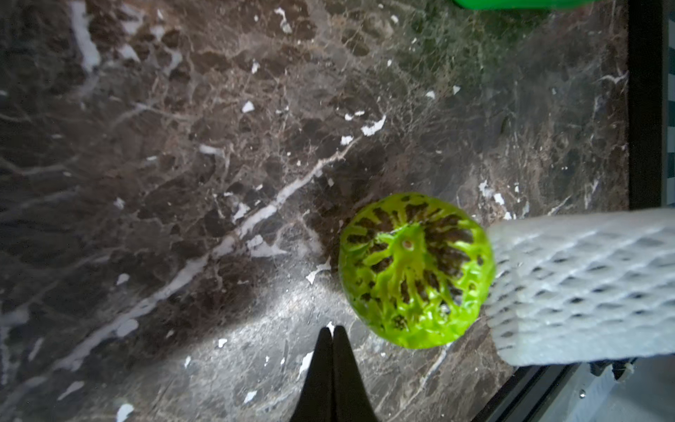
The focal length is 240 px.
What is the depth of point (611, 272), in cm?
9.2
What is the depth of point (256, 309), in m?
0.128
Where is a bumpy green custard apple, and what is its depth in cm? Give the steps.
Location: (416, 252)
Edge pixels: (366, 323), (464, 212)
Span in pixels = √((464 - 366)² + (323 - 212)²) = 148 px
Actual span ≈ 6.4 cm
Depth = focal length · actual span / span in pixels = 240 · 6.4 / 148 = 10.4 cm
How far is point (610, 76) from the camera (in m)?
0.300
